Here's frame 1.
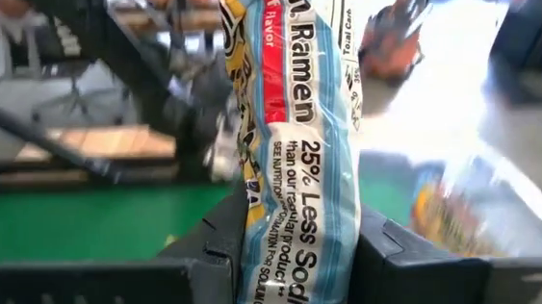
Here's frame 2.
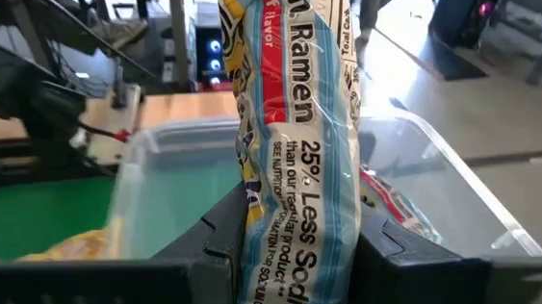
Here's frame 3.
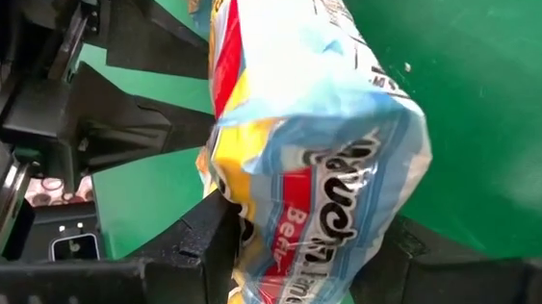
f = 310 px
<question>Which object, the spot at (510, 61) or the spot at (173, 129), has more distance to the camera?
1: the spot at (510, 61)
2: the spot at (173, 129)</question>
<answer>2: the spot at (173, 129)</answer>
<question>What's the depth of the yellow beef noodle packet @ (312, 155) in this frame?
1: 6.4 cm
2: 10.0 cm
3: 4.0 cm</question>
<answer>1: 6.4 cm</answer>
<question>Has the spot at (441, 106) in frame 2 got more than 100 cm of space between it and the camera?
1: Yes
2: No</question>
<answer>1: Yes</answer>
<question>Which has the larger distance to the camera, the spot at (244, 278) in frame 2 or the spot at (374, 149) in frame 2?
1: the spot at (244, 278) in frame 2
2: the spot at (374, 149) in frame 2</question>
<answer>2: the spot at (374, 149) in frame 2</answer>
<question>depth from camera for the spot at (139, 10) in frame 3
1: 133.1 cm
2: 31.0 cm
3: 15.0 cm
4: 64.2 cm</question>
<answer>3: 15.0 cm</answer>
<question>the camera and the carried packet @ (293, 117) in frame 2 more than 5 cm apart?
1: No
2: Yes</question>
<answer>2: Yes</answer>
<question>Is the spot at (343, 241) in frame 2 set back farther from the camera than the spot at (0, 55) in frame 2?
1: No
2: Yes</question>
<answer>1: No</answer>
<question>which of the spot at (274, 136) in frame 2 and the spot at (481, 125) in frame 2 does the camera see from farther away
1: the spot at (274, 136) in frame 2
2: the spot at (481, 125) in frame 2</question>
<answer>2: the spot at (481, 125) in frame 2</answer>
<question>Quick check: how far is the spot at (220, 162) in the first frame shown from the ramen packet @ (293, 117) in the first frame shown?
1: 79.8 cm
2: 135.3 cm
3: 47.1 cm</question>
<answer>3: 47.1 cm</answer>
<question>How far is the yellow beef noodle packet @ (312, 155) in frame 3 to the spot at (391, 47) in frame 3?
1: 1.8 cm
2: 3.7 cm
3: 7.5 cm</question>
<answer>3: 7.5 cm</answer>
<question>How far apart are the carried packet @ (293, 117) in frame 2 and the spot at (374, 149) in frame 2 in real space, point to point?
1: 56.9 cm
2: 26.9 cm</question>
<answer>2: 26.9 cm</answer>
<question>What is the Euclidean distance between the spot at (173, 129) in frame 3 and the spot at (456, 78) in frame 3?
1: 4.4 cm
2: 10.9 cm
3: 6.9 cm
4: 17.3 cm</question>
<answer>2: 10.9 cm</answer>
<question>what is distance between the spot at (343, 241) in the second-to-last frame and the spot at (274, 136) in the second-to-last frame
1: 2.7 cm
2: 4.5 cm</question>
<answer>1: 2.7 cm</answer>
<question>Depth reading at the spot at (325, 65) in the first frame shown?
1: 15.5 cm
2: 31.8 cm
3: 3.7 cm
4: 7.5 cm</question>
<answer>4: 7.5 cm</answer>
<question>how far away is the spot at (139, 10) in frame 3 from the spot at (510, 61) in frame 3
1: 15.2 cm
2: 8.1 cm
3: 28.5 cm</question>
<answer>1: 15.2 cm</answer>
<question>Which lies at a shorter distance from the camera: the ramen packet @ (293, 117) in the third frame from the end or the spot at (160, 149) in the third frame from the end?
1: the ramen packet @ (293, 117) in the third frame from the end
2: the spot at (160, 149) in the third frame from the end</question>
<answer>1: the ramen packet @ (293, 117) in the third frame from the end</answer>
